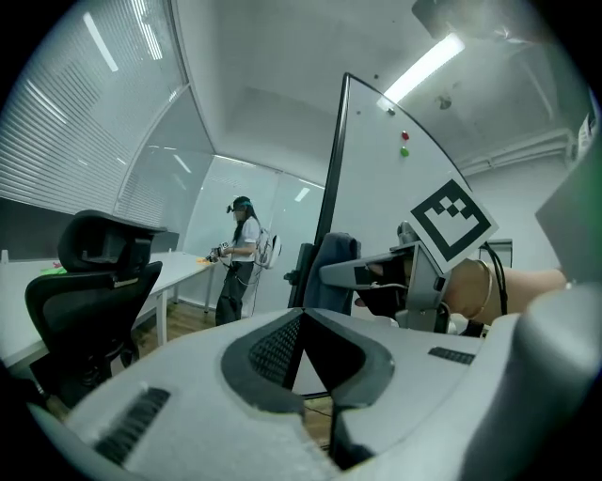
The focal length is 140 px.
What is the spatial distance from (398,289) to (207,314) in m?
2.219

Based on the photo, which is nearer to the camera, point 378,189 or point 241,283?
point 378,189

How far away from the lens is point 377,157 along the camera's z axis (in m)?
0.276

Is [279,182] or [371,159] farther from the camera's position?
[279,182]

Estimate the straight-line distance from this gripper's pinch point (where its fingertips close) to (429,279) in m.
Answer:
0.101

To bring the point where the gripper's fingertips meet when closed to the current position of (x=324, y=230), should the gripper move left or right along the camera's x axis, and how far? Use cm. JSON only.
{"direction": "right", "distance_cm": 2.9}

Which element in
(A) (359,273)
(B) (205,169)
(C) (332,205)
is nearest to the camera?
(A) (359,273)

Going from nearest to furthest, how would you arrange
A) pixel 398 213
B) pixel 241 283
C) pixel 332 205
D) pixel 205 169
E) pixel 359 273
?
1. pixel 359 273
2. pixel 332 205
3. pixel 398 213
4. pixel 241 283
5. pixel 205 169

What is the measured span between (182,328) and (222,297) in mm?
664

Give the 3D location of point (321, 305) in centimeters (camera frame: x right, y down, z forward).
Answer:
(2.5, 8.0, 16.4)

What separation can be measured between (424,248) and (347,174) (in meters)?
0.204

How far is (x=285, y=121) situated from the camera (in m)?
2.109

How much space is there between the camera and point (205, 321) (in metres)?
1.423

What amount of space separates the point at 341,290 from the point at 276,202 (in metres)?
2.159

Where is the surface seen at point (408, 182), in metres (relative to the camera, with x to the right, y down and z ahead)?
(0.282, -0.152, 0.304)

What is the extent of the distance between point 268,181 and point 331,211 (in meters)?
2.191

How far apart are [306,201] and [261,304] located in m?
1.763

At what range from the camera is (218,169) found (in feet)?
6.359

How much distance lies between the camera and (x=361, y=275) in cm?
14.1

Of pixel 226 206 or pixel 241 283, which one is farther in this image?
pixel 226 206

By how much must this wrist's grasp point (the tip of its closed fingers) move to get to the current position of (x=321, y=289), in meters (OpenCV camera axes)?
(0.017, 0.009, 0.062)

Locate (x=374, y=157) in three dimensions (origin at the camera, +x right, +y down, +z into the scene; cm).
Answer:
(16.7, -18.9, 27.3)

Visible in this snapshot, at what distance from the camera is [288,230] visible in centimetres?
218.9

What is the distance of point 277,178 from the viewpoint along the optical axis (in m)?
2.183

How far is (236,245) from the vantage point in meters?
1.417

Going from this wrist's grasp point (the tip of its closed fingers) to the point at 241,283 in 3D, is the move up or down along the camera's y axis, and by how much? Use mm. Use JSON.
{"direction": "down", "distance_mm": 391}

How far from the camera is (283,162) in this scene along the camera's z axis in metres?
2.169
